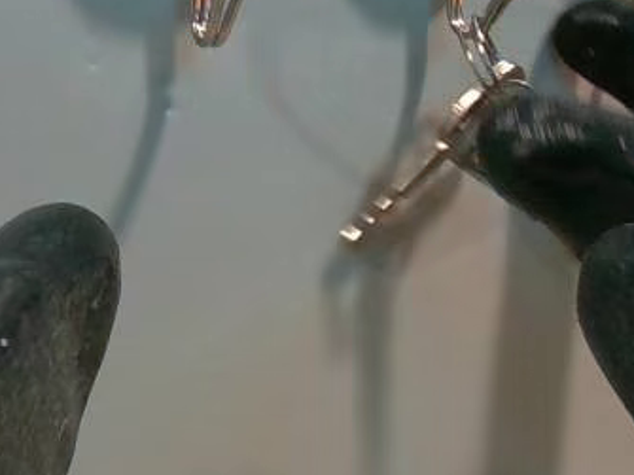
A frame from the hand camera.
Depth estimate for the point at (173, 430), please. (Unit: inches) Format: JSON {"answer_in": 7}
Depth estimate for the point at (317, 139), please. (Unit: inches) Format: JSON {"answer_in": 6}
Depth estimate for the point at (581, 305), please. (Unit: inches) Format: JSON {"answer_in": 4}
Depth estimate for the point at (250, 311), please. (Unit: inches) Format: JSON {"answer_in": 7}
Depth estimate for the point at (23, 313), please. (Unit: inches) Format: JSON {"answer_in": 3}
Depth estimate for the point at (621, 375), please. (Unit: inches) Format: JSON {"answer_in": 4}
Range to the point at (192, 123) in inches? Format: JSON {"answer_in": 6}
Could you work out the distance between the point at (581, 305) and the point at (250, 311) in inches? Format: JSON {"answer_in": 3}
